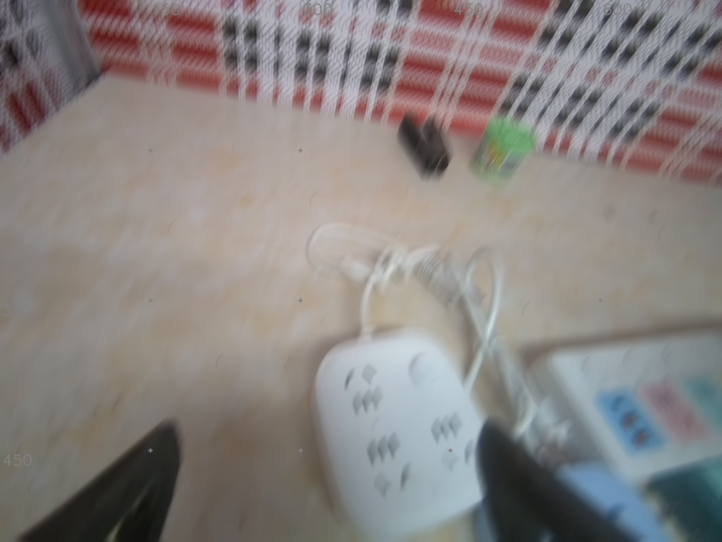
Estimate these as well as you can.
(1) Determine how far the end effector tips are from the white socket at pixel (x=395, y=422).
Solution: It's 9.9 centimeters.
